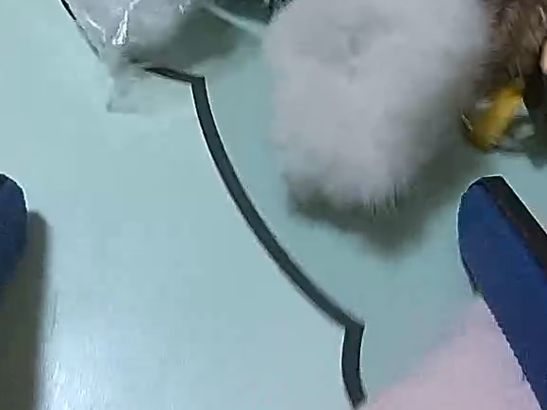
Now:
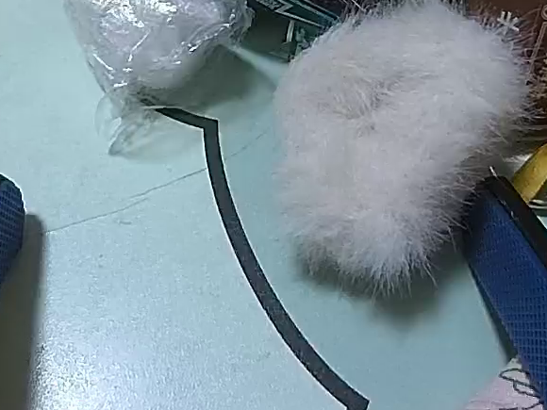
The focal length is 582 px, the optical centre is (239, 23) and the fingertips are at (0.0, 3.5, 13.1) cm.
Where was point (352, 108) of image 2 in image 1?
[333, 54]
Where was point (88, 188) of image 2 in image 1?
[86, 144]
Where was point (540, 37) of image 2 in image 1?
out of view
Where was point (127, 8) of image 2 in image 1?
out of view
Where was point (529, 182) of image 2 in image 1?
[493, 122]
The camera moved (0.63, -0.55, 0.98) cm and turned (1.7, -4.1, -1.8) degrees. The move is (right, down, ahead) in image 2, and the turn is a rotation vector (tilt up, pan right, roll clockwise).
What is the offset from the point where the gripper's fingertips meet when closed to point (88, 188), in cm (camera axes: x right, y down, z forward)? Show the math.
Same point in image 1: (86, 144)
Lens distortion: noticeable, but triangulation still works here
Corrected for the turn = (86, 144) rotated by (-1.7, 4.1, 1.8) degrees = (125, 156)
Parallax in x = 125 - 88 = 37 px
Pixels from centre = 125 - 239 = -114 px
Depth = (focal length * move right - pixels from centre * move ahead) / parallax = (582 * 0.63 - (-114) * 0.98) / 37 = (366.66 - (-111.72)) / 37 = 478.38 / 37 = 12.9 cm
Right of the camera: about -3.5 cm
Down from the camera: about 3.9 cm
From the fingertips = (right, down, depth) - fingertips = (-3.5, 3.9, 12.9) - (0.0, 3.5, 13.1) = (-3.5, 0.4, -0.2) cm
Between the fingers? maybe
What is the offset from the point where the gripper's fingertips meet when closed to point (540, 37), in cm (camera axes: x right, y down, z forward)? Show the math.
Same point in image 1: out of view, so can't triangulate
Depth: about 11.1 cm
Right of the camera: about 6.4 cm
Down from the camera: about 0.3 cm
From the fingertips = (right, down, depth) - fingertips = (6.4, 0.3, 11.1) - (0.0, 3.5, 13.1) = (6.4, -3.2, -2.0) cm
Between the fingers? no
